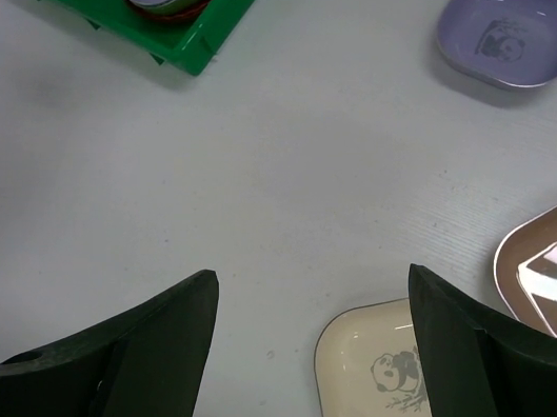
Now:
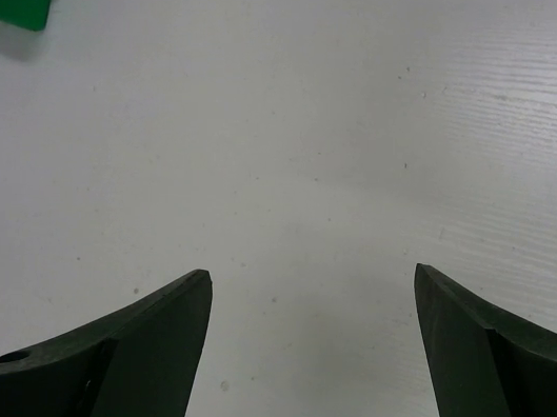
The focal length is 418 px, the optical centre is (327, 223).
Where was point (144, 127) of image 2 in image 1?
[261, 157]
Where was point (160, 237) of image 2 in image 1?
[252, 233]
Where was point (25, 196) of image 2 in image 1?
[136, 182]
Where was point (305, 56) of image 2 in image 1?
[389, 143]
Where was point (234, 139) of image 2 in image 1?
[329, 180]
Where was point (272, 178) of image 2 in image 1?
[350, 209]
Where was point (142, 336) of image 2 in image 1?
on the gripper
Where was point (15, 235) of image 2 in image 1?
[113, 209]
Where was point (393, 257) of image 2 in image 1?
hidden
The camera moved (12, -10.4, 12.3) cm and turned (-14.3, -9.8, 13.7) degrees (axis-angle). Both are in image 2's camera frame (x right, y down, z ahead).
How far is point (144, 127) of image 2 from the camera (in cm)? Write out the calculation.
Match in image 1: (261, 157)
Lens distortion: small
With the camera's turn undone = (261, 157) rotated by (14.3, 9.8, -13.7) degrees = (303, 56)
Shift in x = 303 − 144 = 159 px
Pixels from centre = 303 − 327 = -24 px
Depth = (focal length × move right − pixels from centre × move ahead) ÷ shift = (418 × 12 − (-24) × 12.3) ÷ 159 = (5016 − (-295.2)) ÷ 159 = 5311.2 ÷ 159 = 33.4 cm
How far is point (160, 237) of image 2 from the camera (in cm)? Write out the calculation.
Match in image 1: (252, 233)
Lens distortion: small
With the camera's turn undone = (252, 233) rotated by (14.3, 9.8, -13.7) degrees = (315, 138)
Shift in x = 315 − 160 = 155 px
Pixels from centre = 315 − 327 = -12 px
Depth = (focal length × move right − pixels from centre × move ahead) ÷ shift = (418 × 12 − (-12) × 12.3) ÷ 155 = (5016 − (-147.6)) ÷ 155 = 5163.6 ÷ 155 = 33.3 cm
